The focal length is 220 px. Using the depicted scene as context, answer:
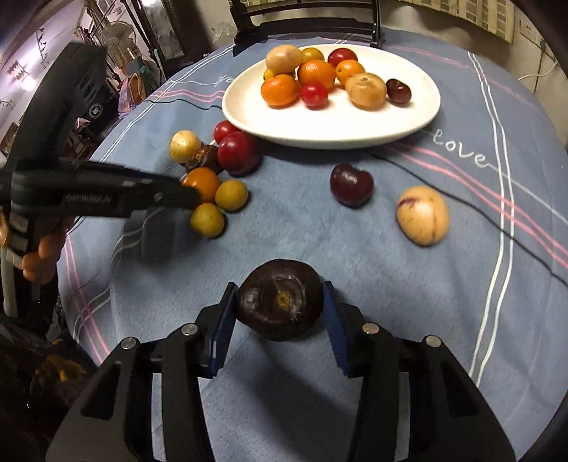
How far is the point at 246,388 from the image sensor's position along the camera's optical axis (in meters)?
0.114

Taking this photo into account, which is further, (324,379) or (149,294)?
(149,294)

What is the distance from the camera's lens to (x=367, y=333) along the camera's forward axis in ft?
0.230

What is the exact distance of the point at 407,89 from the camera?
0.163 meters

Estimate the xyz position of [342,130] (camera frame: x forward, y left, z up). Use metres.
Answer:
(0.186, -0.058, 0.097)

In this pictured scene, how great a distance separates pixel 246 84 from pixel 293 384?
33.0 cm

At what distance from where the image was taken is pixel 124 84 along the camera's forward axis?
1264mm

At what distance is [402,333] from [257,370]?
94 mm

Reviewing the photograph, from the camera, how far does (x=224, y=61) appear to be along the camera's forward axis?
38.7 centimetres

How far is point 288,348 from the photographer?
12.2 cm

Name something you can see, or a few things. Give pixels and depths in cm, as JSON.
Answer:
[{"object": "dark red fruit", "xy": [351, 184], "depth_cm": 14.3}, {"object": "blue striped cloth", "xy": [355, 227], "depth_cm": 14.8}, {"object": "white plate", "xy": [329, 117], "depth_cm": 19.8}, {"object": "dark purple round fruit", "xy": [280, 298], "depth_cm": 10.2}]

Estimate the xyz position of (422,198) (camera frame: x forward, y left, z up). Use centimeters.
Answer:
(11.6, -8.9, 2.1)

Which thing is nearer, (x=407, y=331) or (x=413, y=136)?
(x=407, y=331)

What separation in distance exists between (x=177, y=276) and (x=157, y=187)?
76 mm

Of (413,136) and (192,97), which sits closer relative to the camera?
(413,136)

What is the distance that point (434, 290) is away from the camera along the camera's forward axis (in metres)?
0.113

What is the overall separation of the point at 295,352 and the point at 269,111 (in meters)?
0.239

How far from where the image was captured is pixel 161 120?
305 mm
